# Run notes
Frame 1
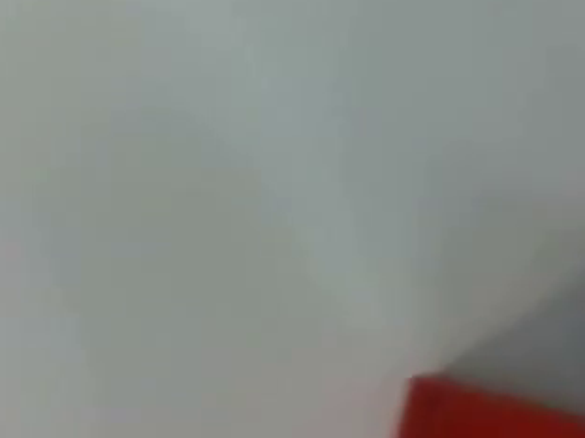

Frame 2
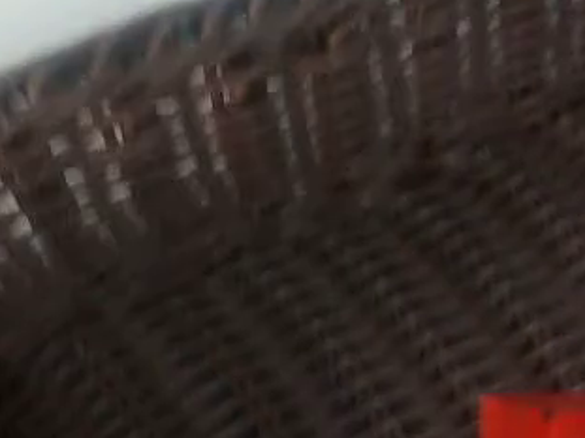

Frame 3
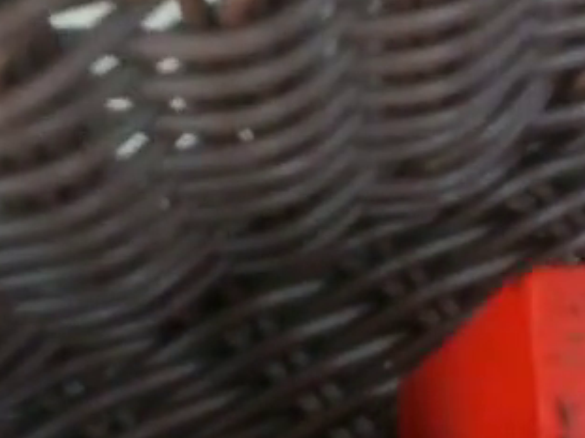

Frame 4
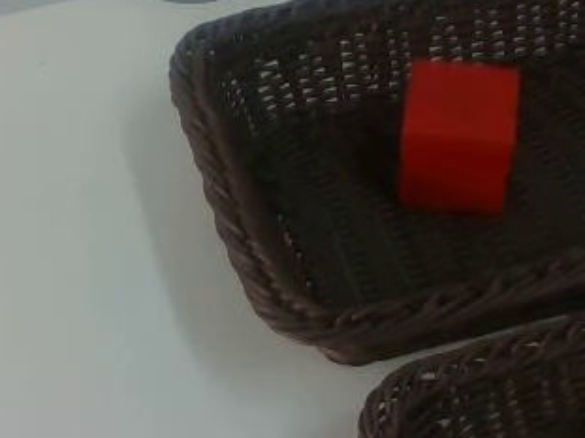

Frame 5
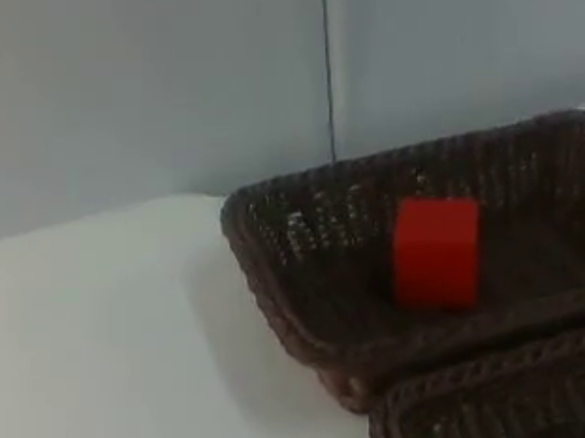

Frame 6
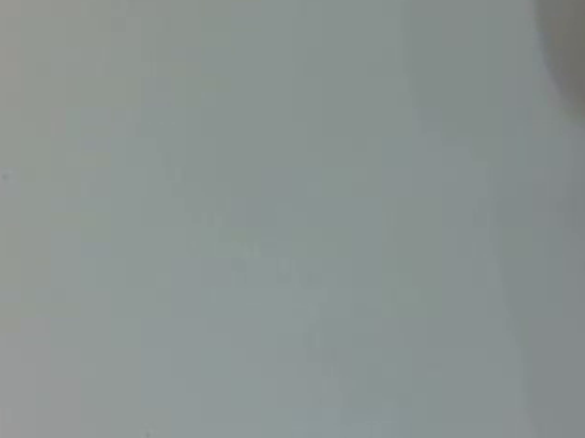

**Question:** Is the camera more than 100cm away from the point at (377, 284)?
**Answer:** no

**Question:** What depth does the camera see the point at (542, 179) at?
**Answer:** 54.3cm

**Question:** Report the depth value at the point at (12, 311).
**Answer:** 51.2cm

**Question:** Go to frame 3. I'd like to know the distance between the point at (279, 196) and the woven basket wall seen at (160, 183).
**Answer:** 1.7cm

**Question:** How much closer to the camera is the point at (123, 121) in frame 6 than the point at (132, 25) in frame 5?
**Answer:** 19.8cm

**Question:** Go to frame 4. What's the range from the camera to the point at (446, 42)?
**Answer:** 58.8cm

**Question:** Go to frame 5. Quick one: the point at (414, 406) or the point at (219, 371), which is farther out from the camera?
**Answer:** the point at (219, 371)

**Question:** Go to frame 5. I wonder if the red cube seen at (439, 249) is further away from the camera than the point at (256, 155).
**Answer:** no

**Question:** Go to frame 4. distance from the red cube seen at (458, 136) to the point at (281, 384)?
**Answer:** 13.5cm

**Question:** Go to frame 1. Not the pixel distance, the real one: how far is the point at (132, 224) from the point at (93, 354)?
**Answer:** 2.7cm

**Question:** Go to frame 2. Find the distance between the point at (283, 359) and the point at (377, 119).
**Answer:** 5.9cm

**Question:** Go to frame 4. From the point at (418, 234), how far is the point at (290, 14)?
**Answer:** 12.3cm

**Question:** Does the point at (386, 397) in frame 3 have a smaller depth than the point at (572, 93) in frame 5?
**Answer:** yes

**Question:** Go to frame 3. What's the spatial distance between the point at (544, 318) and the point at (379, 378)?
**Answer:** 5.3cm

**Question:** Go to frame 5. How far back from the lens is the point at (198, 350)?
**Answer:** 72.0cm

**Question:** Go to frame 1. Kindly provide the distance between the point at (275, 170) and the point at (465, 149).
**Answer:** 3.6cm

